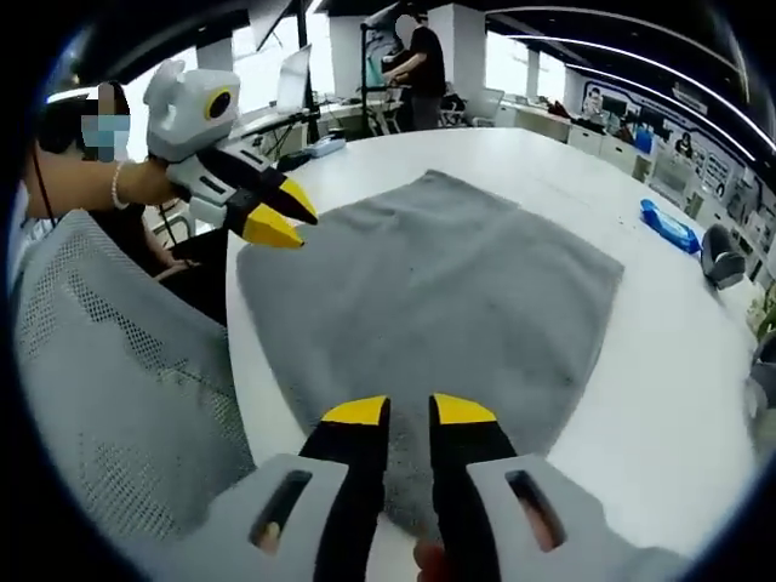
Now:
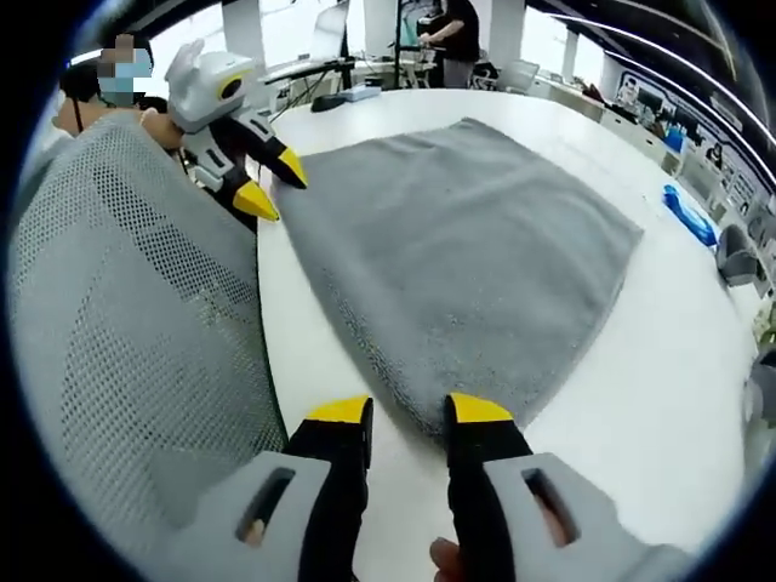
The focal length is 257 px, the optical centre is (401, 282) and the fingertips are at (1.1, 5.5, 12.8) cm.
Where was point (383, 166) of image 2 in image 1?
[345, 245]
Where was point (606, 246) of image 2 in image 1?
[586, 299]
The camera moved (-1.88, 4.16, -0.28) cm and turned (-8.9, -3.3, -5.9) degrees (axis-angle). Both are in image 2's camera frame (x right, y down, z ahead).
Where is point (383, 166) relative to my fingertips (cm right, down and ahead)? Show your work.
In image 1: (345, 245)
Lens distortion: too large to triangulate
Depth ~ 27.1 cm
Right of the camera ~ -2.0 cm
Down from the camera ~ -13.2 cm
From the fingertips = (right, down, depth) - fingertips = (-2.0, -13.2, 27.1) - (1.1, 5.5, 12.8) = (-3.1, -18.7, 14.3) cm
Between the fingers? no
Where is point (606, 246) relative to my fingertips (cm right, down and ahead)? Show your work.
In image 1: (586, 299)
Lens distortion: too large to triangulate
Depth ~ 20.2 cm
Right of the camera ~ 21.3 cm
Down from the camera ~ -3.7 cm
From the fingertips = (right, down, depth) - fingertips = (21.3, -3.7, 20.2) - (1.1, 5.5, 12.8) = (20.2, -9.2, 7.4) cm
Between the fingers? no
